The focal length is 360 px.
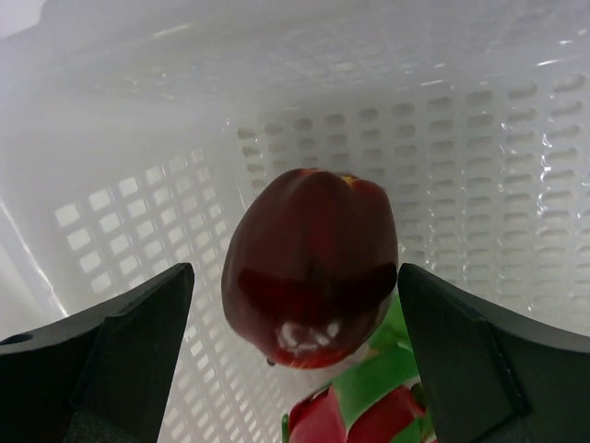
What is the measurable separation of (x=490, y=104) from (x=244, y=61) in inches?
4.08

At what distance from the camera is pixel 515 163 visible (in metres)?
0.154

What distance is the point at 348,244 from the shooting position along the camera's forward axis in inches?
5.38

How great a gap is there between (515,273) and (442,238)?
40 millimetres

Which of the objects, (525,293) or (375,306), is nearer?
(375,306)

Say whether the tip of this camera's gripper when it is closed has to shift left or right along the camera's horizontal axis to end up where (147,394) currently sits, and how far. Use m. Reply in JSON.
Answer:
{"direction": "left", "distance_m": 0.043}

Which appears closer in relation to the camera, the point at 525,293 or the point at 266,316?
the point at 266,316

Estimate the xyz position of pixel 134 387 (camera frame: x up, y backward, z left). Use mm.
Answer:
(-44, -97, 44)

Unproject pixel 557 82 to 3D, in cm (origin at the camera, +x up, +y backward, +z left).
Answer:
(5.5, -13.7, -9.9)

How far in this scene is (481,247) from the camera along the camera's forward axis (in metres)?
0.176

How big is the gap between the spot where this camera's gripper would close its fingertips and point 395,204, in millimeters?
65

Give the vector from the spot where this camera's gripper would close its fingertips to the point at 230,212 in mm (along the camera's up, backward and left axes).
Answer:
(26, -50, 36)

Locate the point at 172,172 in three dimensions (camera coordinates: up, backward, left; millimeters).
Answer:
(25, -170, 59)

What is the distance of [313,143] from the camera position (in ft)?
0.577

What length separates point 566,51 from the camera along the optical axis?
13.1 centimetres

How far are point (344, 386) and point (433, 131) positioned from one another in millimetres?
141

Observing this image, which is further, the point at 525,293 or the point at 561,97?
the point at 525,293

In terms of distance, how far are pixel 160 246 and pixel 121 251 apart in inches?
0.75

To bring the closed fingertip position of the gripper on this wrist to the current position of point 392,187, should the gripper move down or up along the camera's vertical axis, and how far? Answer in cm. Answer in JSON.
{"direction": "up", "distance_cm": 3.8}

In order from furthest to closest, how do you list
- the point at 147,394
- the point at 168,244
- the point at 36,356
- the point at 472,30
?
the point at 168,244 > the point at 472,30 > the point at 147,394 > the point at 36,356

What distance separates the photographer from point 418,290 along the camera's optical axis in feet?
0.413

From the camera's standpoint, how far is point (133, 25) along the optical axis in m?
0.174

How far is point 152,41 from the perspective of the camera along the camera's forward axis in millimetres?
168

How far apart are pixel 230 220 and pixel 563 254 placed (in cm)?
16.5

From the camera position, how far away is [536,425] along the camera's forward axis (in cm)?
6.7

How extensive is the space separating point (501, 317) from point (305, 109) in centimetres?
12.1

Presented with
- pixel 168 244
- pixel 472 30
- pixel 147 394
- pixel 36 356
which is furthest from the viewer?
pixel 168 244
